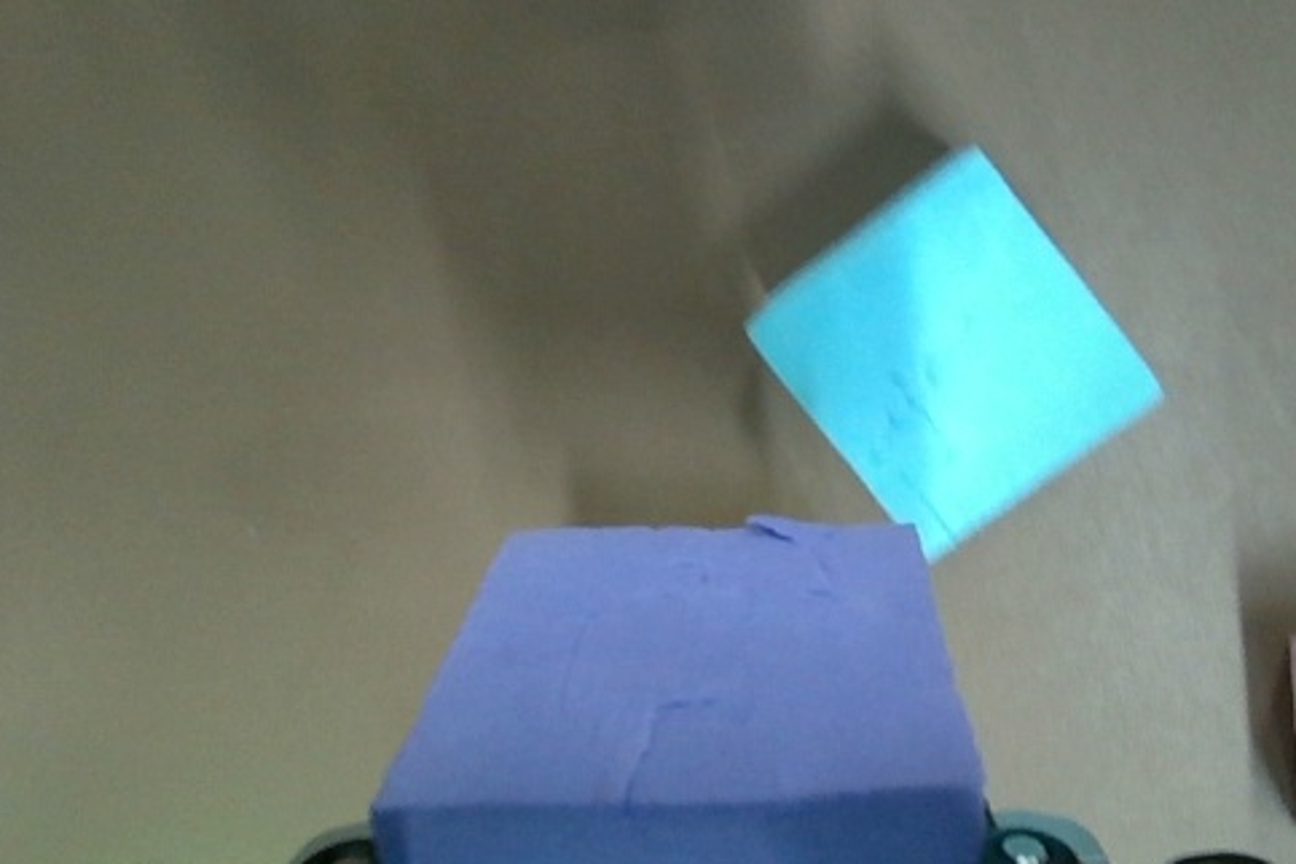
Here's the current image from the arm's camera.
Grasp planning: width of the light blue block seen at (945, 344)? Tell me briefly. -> About 5.8 centimeters.
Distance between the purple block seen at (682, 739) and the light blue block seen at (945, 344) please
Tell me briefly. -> Approximately 11.1 centimeters.
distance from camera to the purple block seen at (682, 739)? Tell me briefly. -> 11.5 centimeters, roughly.
